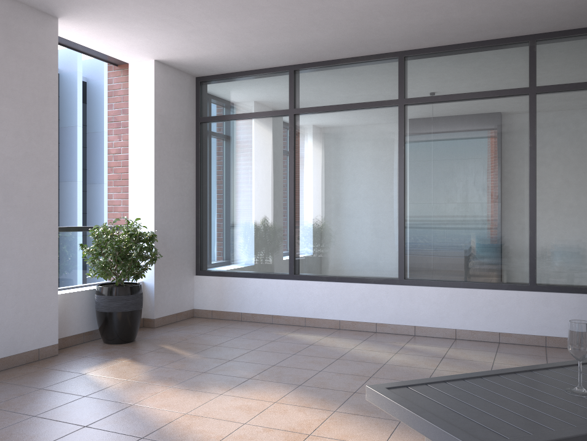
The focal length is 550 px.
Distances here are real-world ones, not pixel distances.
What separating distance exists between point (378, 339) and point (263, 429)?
2.54 m

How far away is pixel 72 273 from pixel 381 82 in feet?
12.0

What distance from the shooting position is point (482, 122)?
5305 millimetres

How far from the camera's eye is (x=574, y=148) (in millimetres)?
4986

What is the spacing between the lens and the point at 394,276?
5.65 m

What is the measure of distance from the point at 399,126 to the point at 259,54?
1.63 meters

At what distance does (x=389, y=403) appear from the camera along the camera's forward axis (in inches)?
81.8

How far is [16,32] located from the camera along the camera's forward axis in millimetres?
4328

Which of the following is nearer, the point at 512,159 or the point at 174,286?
the point at 512,159

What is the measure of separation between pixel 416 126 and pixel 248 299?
266 centimetres

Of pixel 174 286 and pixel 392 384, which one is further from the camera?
pixel 174 286

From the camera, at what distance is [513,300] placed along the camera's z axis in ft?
16.8

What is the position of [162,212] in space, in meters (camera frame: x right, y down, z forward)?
(-1.45, -0.09, 6.02)

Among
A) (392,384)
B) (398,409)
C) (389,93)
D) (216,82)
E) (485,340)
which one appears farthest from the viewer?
(216,82)

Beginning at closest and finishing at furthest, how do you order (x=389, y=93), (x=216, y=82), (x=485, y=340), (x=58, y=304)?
(x=58, y=304) < (x=485, y=340) < (x=389, y=93) < (x=216, y=82)

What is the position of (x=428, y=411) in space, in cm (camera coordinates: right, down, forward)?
(49, 69, 197)

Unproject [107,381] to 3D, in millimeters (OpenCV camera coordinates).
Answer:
(-1336, 1159, 3925)

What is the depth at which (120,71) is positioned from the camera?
6091 millimetres

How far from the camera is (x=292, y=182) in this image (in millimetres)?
6094

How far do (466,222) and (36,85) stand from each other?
4077 mm

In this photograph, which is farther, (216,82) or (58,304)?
(216,82)

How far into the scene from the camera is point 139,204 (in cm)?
598

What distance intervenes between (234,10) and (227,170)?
2266mm
